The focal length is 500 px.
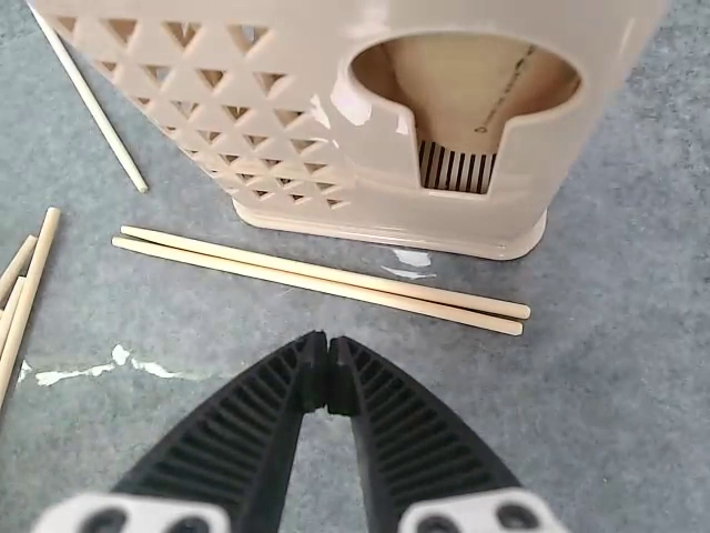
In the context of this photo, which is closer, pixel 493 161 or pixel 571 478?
pixel 493 161

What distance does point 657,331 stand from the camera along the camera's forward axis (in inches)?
7.75

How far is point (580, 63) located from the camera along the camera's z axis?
98 millimetres

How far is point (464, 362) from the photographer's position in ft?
0.68

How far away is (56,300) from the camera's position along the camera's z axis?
0.813 ft

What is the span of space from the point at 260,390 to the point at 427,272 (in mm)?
127

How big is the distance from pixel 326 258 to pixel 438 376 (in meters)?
0.07

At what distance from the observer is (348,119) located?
0.13 metres

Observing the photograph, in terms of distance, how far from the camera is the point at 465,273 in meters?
0.22

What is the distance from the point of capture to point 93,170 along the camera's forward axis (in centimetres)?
26.5

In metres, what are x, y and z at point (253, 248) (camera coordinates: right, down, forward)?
(-0.045, -0.006, 0.237)

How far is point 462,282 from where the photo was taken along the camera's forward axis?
216 mm

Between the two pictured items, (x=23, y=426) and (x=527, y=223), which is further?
(x=23, y=426)

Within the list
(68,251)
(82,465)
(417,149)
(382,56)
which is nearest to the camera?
(382,56)

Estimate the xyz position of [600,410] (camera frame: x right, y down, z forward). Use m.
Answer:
(0.096, 0.057, 0.193)

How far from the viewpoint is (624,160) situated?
21.8 centimetres

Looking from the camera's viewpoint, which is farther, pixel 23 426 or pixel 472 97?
pixel 23 426

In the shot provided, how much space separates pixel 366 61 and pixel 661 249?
15.5cm

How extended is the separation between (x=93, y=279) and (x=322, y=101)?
0.17m

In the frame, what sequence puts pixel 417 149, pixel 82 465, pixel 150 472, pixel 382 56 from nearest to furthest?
pixel 150 472 → pixel 382 56 → pixel 417 149 → pixel 82 465

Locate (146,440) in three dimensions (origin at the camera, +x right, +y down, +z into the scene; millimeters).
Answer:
(-89, 78, 221)

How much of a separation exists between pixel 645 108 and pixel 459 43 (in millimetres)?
158

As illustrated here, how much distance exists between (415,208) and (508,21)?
98 mm
